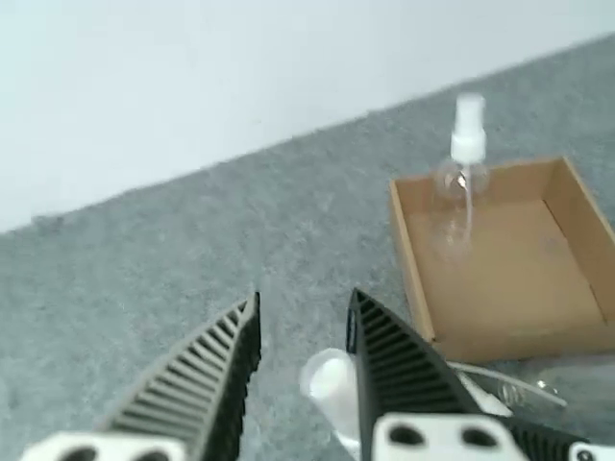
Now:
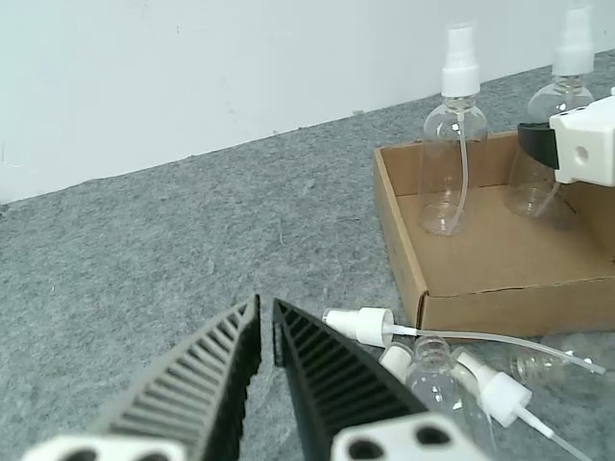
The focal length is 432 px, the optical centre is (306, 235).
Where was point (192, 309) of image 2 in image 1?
hidden
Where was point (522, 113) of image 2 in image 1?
[528, 116]
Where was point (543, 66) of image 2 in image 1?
[552, 53]
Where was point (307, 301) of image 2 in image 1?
[335, 322]
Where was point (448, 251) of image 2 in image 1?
[452, 271]
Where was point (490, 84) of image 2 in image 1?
[498, 78]
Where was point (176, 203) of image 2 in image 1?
[212, 217]
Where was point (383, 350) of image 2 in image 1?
hidden
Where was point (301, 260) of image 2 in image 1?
[328, 281]
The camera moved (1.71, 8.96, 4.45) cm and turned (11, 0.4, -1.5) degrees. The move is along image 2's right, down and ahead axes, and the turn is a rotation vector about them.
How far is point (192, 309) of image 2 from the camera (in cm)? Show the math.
Match in image 1: hidden, so can't triangulate
Estimated depth: about 28.5 cm
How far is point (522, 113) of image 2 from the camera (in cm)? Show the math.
Match in image 1: (528, 116)
Lens distortion: small
Corrected for the turn = (528, 116) rotated by (-11, -0.4, 1.5) degrees = (519, 208)
Disparity in y = 208 - 113 = 95 px
Pixels from centre = 208 - 235 = -27 px
Depth = (focal length * move down - pixels from centre * move ahead) / disparity = (432 * 8.96 - (-27) * 4.45) / 95 = (3870.72 - (-120.15)) / 95 = 3990.87 / 95 = 42.0 cm
